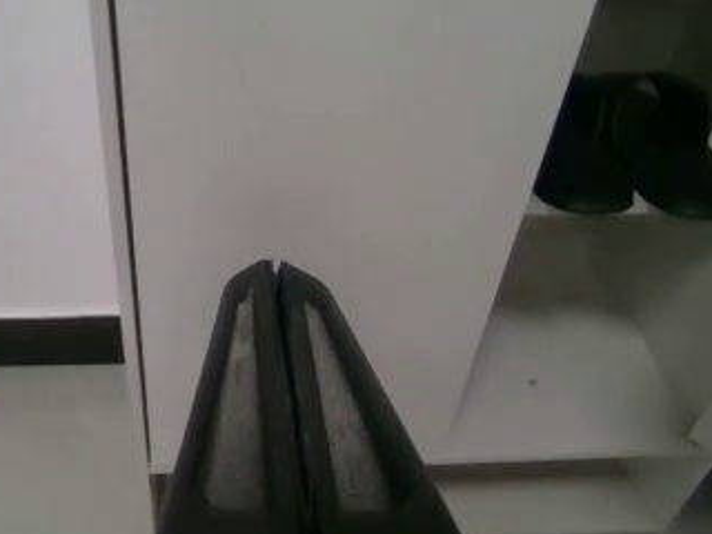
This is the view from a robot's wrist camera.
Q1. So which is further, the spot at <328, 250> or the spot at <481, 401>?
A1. spot at <481, 401>

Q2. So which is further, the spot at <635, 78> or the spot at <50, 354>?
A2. spot at <50, 354>

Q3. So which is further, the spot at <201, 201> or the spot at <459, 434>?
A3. spot at <459, 434>

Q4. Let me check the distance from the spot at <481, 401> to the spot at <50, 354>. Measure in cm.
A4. 51.6

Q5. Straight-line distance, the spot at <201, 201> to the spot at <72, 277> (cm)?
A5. 44.1

